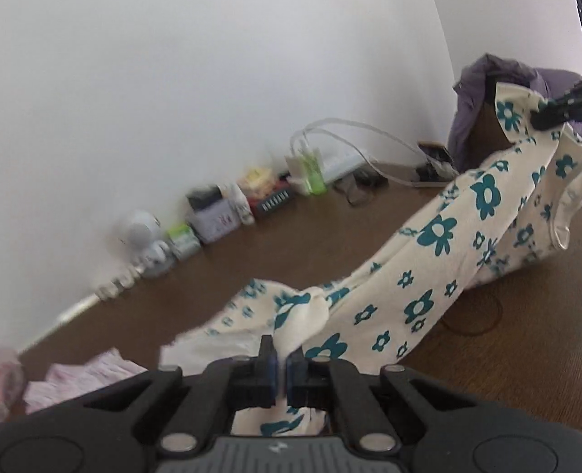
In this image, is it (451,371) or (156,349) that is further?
(156,349)

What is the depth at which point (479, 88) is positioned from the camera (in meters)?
0.834

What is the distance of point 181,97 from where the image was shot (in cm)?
66.9

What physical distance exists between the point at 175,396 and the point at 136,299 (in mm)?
562

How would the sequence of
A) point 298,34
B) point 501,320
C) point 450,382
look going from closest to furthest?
point 450,382 → point 501,320 → point 298,34

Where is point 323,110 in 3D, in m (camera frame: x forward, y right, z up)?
(0.877, 0.089, 0.345)

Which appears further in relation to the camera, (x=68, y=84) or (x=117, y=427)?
(x=68, y=84)

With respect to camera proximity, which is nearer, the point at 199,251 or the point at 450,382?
the point at 450,382

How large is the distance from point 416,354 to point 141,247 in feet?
1.861

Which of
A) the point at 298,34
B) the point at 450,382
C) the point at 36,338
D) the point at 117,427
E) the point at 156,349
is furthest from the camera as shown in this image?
the point at 298,34

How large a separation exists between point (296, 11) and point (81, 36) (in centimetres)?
54.0

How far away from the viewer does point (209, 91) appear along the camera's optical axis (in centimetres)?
70.0

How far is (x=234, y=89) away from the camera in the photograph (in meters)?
0.731

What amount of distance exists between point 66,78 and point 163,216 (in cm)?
37.9

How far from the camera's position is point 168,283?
593 mm

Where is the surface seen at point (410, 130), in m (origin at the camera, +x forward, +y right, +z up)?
(1.090, 0.415, 0.373)

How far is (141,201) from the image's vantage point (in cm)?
67.5

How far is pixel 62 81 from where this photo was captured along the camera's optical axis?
0.513 meters

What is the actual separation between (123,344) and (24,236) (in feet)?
1.123

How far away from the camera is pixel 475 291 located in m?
0.346

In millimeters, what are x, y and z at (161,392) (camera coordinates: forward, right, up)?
(76, -33, -40)

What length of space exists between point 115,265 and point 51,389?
389 mm

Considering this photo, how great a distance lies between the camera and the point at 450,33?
41.85 inches
